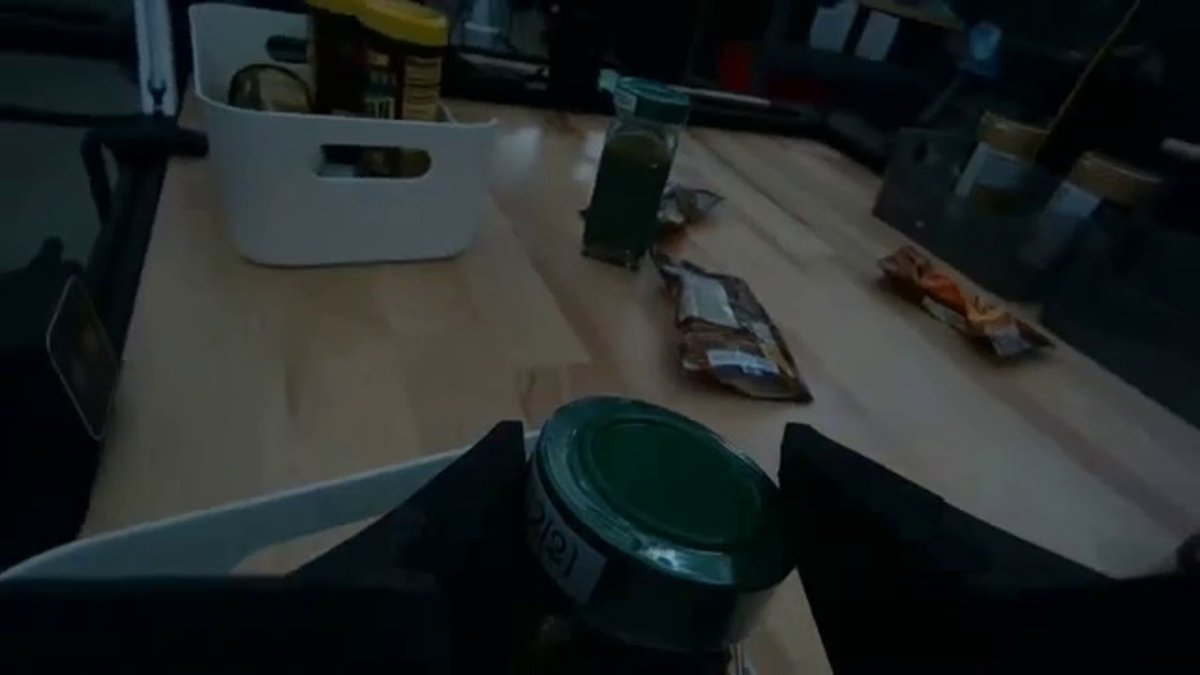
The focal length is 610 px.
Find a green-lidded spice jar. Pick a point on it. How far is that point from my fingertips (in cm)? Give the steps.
Where the fingertips would meet: at (663, 446), depth ~ 10.9 cm
Green-lidded spice jar: at (651, 105), depth ~ 34.0 cm
Ahead = object depth - fingertip depth = 34.0 - 10.9 = 23.1 cm
Right of the fingertips ~ 1.6 cm
Down from the fingertips ~ -15.0 cm
Total distance = sqrt(ahead**2 + right**2 + down**2) = sqrt(23.1**2 + 1.6**2 + (-15.0)**2) = 27.6 cm
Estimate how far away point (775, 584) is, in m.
0.08
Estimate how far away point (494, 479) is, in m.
0.08
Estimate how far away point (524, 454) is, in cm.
9.3
